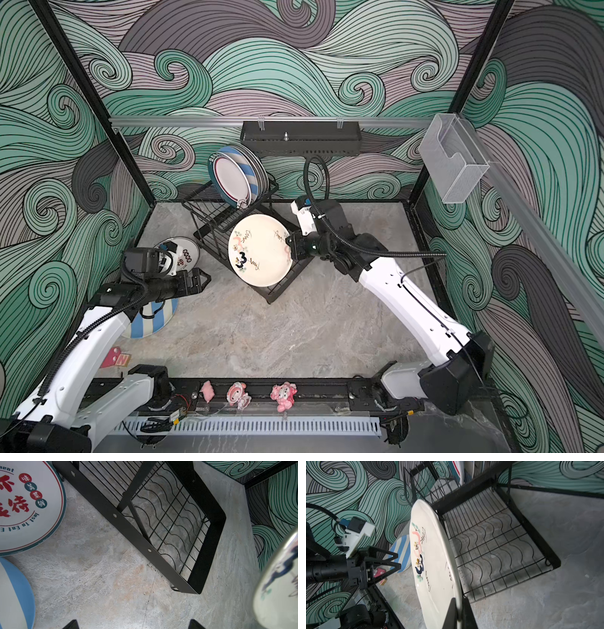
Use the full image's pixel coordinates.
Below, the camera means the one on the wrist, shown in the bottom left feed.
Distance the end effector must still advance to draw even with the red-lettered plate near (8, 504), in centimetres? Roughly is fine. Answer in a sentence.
Moving straight along its axis, the tool tip reaches the level of the red-lettered plate near (8, 504) after 16 centimetres.

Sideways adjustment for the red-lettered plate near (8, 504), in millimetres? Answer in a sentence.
The sideways correction needed to align the end effector with the red-lettered plate near (8, 504) is 214 millimetres left.

